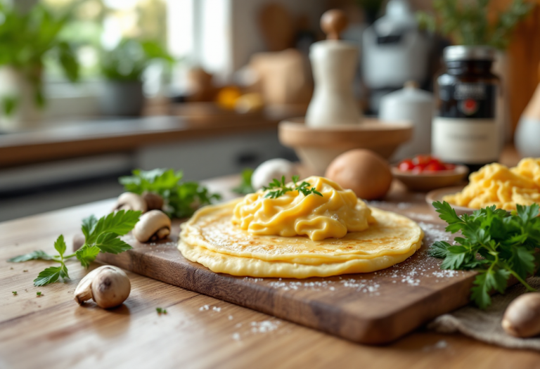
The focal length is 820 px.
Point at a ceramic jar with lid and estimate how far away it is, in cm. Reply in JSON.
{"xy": [412, 113], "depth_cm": 100.8}
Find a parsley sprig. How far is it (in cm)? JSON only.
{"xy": [91, 248], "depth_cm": 62.3}
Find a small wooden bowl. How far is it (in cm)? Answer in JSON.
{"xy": [341, 140], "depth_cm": 86.8}
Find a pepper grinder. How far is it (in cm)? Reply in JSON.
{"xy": [333, 75], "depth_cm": 93.8}
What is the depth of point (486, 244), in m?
0.585
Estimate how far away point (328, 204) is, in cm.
65.6
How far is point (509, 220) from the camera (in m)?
0.582
